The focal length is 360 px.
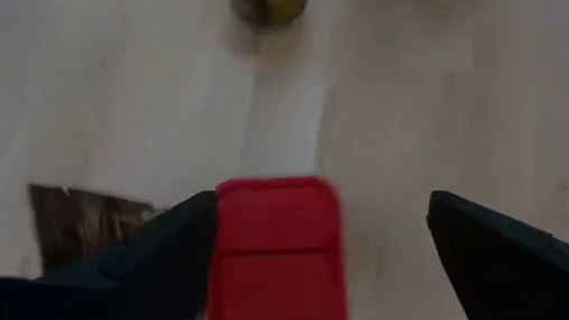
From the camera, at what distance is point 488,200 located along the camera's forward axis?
20.7 centimetres

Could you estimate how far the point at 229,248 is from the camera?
0.418 ft

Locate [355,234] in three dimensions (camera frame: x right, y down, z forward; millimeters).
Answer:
(40, 42, 206)

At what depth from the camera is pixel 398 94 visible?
0.712ft

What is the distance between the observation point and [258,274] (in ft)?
0.41

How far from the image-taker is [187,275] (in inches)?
3.35

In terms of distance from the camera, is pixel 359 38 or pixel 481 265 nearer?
pixel 481 265

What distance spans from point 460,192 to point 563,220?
0.06m

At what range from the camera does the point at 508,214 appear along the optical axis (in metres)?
0.21

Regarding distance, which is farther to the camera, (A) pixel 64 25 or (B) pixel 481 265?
(A) pixel 64 25

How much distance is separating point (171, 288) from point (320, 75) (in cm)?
16.9

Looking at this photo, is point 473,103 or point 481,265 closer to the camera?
point 481,265

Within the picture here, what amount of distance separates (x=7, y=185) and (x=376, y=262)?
0.22m

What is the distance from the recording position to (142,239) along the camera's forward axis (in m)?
0.07

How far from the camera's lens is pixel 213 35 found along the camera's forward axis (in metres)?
0.23

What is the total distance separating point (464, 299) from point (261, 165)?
0.456 feet

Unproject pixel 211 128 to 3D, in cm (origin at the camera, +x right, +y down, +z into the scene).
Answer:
(-4.3, -1.9, 21.6)

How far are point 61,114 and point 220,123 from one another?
0.10 meters

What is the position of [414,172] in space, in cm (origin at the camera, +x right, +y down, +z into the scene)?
(7.6, 0.7, 21.0)

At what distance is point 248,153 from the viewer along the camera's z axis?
0.21 metres

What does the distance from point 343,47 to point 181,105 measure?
0.10m
